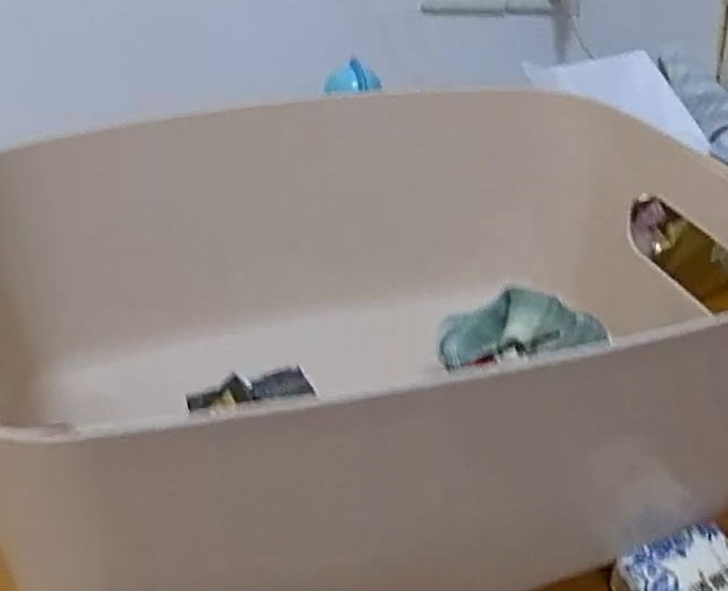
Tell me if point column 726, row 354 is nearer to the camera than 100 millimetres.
nope
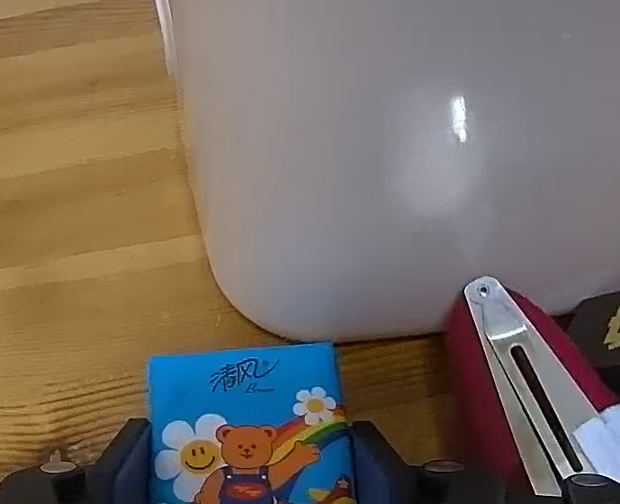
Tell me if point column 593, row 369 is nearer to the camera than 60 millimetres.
nope
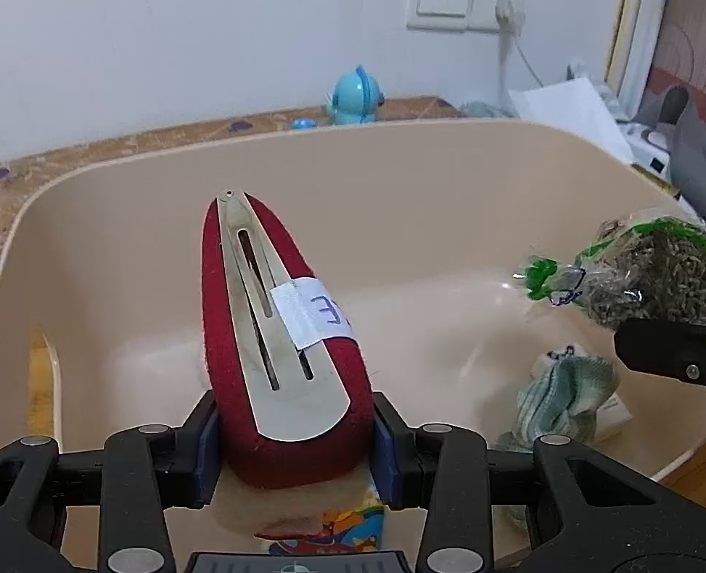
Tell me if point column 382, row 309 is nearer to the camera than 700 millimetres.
yep
